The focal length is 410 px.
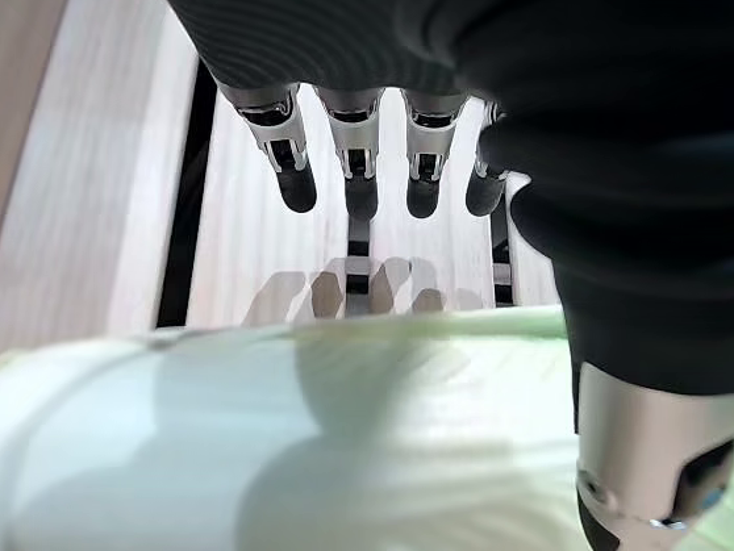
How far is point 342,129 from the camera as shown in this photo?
0.481ft

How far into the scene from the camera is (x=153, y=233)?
0.601 ft

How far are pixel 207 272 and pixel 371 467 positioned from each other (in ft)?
0.347

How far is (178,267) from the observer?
183mm

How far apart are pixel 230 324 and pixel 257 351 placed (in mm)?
30

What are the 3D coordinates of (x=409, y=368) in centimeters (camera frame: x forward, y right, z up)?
(15.0, 1.6, -3.5)

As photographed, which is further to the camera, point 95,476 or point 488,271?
point 488,271

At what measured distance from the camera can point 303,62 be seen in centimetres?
8.3

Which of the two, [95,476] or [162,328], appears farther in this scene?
[162,328]

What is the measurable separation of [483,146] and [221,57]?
55mm

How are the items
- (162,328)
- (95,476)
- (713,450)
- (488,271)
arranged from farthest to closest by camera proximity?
(488,271) > (162,328) > (95,476) > (713,450)

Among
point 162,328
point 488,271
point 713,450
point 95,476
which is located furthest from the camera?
point 488,271

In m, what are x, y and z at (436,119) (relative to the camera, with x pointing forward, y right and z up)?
(0.138, 0.023, 0.051)

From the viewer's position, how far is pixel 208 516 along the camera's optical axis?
121mm

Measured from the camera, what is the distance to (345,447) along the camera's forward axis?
13.4 centimetres

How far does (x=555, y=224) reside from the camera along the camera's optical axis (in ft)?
0.193

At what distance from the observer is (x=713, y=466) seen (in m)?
0.064

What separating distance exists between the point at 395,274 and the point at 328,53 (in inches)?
5.22

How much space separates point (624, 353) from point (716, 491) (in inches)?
1.42

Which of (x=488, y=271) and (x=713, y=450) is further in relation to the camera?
(x=488, y=271)

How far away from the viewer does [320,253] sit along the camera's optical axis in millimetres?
197

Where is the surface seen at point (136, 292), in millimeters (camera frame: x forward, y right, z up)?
(169, -90, -7)

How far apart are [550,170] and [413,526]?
0.119 metres
